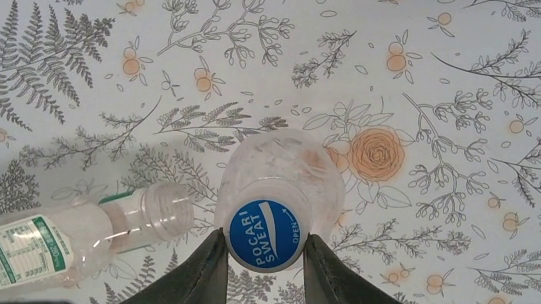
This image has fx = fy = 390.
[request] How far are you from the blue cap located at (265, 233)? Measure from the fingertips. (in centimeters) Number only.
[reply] 2
